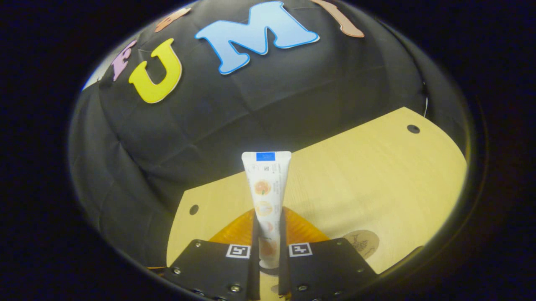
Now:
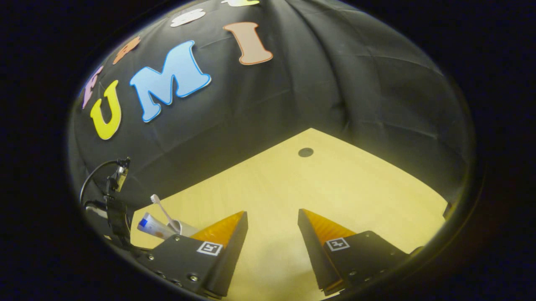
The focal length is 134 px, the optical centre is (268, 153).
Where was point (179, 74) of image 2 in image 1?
[274, 26]
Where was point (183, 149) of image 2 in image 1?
[279, 108]
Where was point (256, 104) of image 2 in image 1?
[361, 73]
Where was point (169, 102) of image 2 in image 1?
[263, 51]
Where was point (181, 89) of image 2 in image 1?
[280, 40]
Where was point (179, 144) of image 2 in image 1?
[275, 103]
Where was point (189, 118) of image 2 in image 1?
[292, 72]
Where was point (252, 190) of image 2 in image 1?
[380, 161]
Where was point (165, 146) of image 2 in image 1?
[253, 104]
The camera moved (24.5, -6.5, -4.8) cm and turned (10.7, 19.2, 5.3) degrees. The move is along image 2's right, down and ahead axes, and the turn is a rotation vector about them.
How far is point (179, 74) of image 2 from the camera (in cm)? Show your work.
In image 1: (274, 26)
Lens distortion: too large to triangulate
Estimated depth ~ 35.6 cm
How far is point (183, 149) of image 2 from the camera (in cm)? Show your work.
In image 1: (279, 108)
Lens distortion: too large to triangulate
Estimated depth ~ 50.4 cm
